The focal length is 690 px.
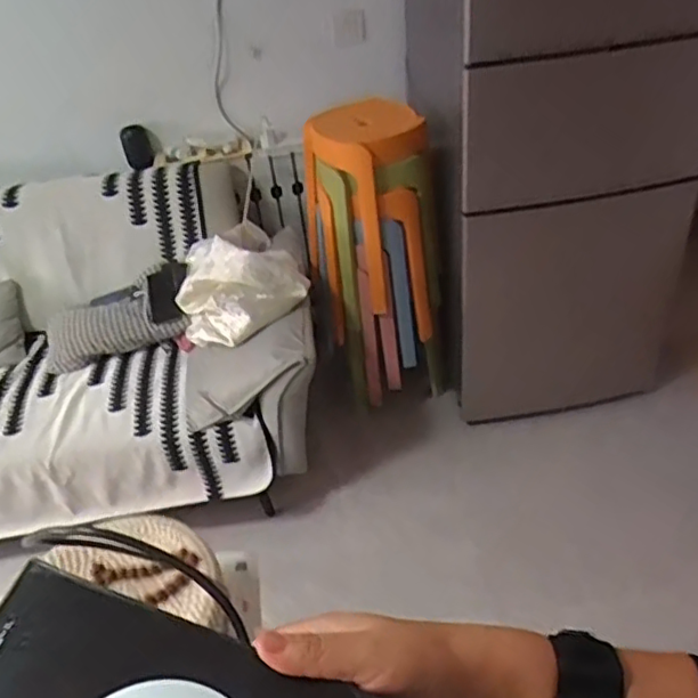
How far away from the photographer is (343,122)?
5.432ft

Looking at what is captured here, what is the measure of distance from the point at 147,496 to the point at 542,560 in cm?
95.5

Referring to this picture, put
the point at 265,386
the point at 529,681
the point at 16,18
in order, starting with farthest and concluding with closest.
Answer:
the point at 16,18 → the point at 265,386 → the point at 529,681

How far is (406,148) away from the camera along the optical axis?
1.572 metres

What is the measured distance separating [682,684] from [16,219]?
1.882m

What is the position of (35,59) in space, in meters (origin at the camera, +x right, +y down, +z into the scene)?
(-0.835, -0.771, 1.829)

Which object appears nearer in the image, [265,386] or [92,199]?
[265,386]

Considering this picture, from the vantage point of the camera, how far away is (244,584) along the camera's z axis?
0.836m

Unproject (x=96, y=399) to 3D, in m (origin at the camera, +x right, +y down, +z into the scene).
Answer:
(-0.607, 0.122, 1.647)

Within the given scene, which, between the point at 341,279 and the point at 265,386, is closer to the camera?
the point at 265,386

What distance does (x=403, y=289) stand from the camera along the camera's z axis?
1784 millimetres

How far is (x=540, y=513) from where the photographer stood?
1693mm

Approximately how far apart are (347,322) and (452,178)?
18.79 inches

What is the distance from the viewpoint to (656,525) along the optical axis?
5.487ft

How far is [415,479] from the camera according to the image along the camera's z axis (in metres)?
1.708

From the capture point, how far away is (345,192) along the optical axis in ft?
5.478

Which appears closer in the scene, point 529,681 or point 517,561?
point 529,681

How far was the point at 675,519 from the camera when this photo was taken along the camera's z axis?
1675 millimetres

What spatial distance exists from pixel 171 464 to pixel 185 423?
0.354 feet

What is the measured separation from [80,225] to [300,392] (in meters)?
0.832

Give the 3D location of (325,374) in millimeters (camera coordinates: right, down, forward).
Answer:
(-70, 77, 2066)

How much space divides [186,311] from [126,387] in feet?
0.767

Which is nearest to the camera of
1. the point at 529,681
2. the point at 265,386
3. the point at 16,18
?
the point at 529,681
